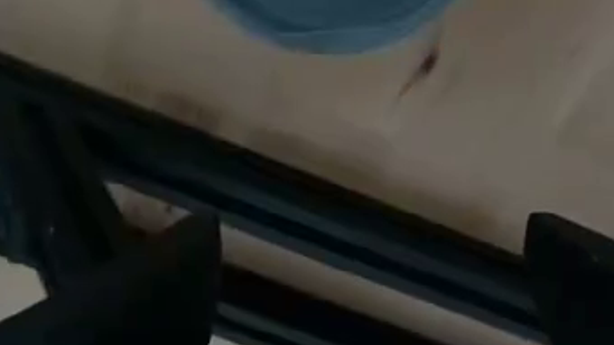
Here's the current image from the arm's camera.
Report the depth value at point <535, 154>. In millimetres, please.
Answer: Approximately 204 millimetres
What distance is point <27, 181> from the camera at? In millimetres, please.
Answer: Approximately 175 millimetres
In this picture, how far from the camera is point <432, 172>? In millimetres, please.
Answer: Approximately 215 millimetres
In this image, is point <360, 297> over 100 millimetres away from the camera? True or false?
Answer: True
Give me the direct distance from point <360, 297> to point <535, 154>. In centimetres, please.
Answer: Approximately 9.6 centimetres
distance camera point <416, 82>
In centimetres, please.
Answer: Approximately 19.6 centimetres
